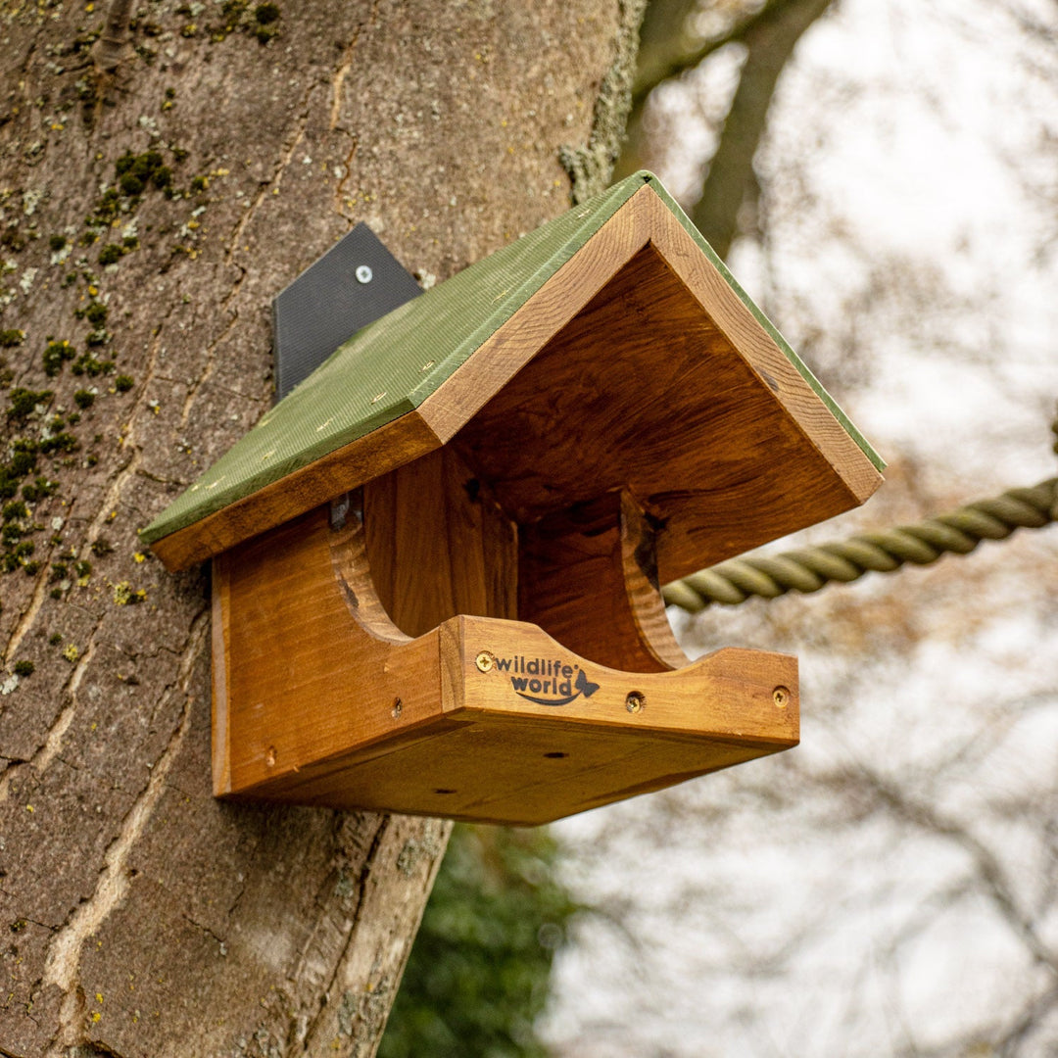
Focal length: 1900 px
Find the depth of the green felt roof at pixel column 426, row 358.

Approximately 67.8 centimeters.

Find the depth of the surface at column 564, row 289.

Approximately 67.3 centimeters.

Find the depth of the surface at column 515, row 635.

Approximately 64.3 centimeters.

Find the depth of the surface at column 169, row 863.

Approximately 72.7 centimeters.

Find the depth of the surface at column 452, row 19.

Approximately 90.7 centimeters.

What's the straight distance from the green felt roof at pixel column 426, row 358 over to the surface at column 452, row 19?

They're about 29.3 centimeters apart.

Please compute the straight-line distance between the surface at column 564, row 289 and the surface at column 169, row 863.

About 26.6 centimeters, straight-line.

